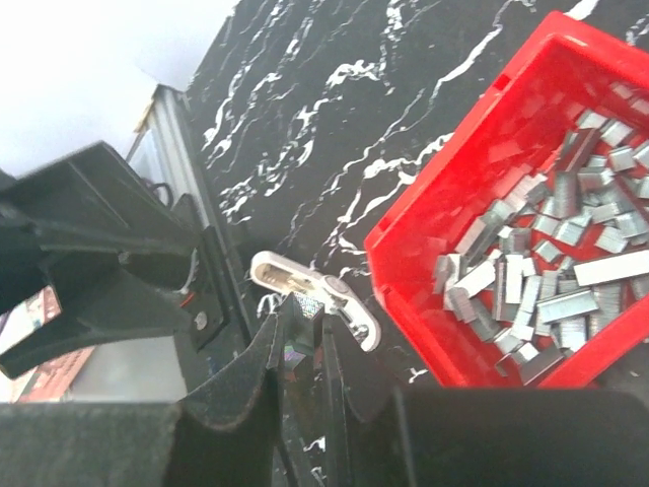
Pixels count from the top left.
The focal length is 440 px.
The camera is separated from pixel column 269, row 139 by 463 mm.
From the viewpoint of this photo, pixel column 514, row 283 is 252 mm away.
Relative to the camera, pixel column 499, row 192 sits at a depth of 267 mm.
Pixel column 565, row 145 is at a depth of 251 mm.
